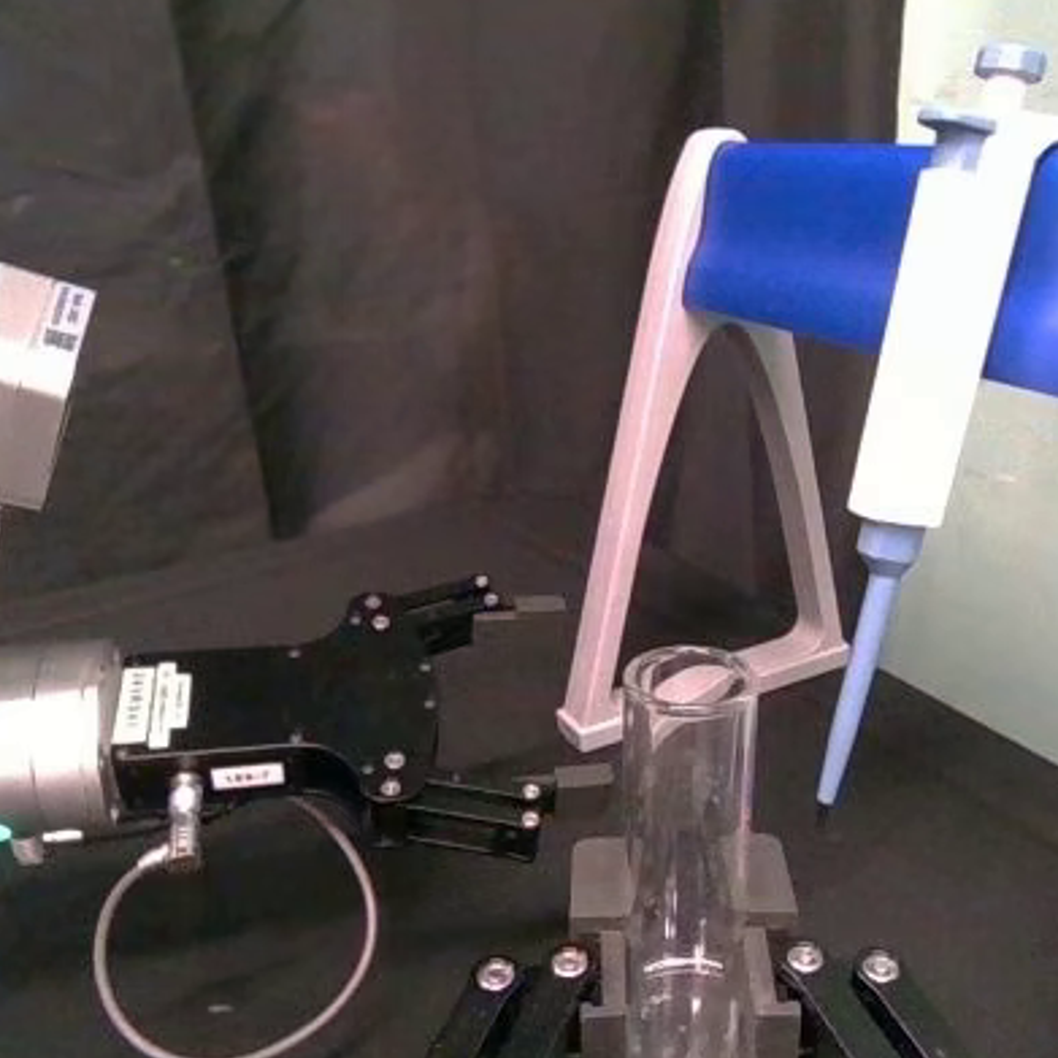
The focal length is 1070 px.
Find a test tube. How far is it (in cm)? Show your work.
Location: (685, 691)
Opposite edges: (629, 867), (745, 867)
Span in the image = 745 - 629 = 116 px
Actual span ≈ 1.6 cm
Distance from the camera = focal length * actual span / span in the image = 1070 * 1.6 / 116 = 14.8 cm
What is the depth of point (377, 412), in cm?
77.5
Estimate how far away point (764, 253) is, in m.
0.410
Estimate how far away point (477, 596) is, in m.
0.386
